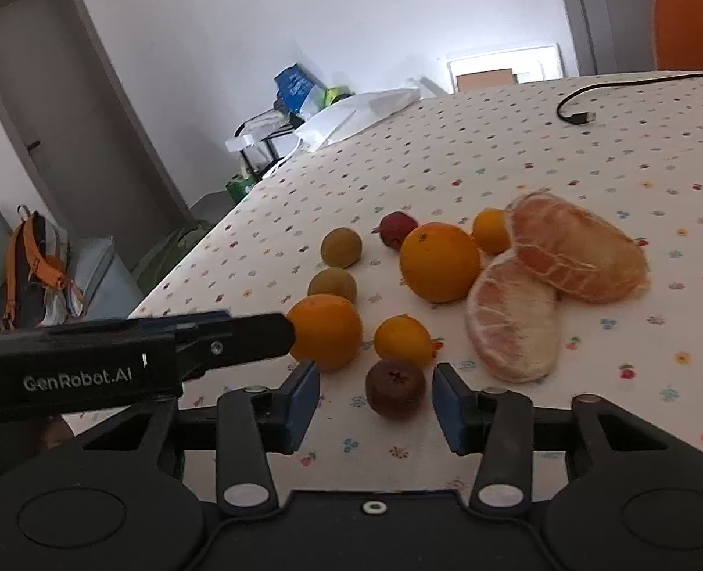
(1) Where along the depth axis is pixel (514,57), counting from the camera?
Solution: 1426 millimeters.
(2) When you look at this photo, can you tell me which of the two, pixel (225,352) or pixel (236,466), is positioned farther away from the camera that took it?
Solution: Pixel (225,352).
(3) How much farther than pixel (676,232) is pixel (250,238) from the camera?
Solution: 189 millimeters.
(4) distance camera pixel (341,461)
Solution: 170 millimeters.
(5) Is pixel (667,223) less than 90 millimeters away from where the picture was taken?
Solution: Nope.
